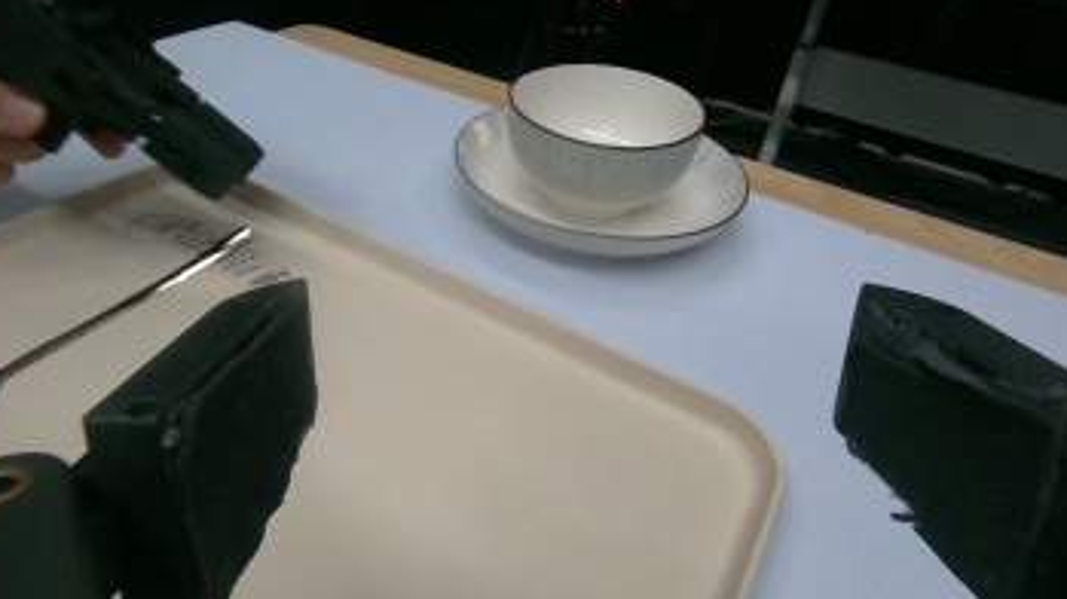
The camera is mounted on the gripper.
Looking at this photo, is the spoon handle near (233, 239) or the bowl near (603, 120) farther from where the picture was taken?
bowl
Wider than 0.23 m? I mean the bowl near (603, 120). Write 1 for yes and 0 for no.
0
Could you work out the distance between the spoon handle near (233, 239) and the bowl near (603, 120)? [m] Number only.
0.235
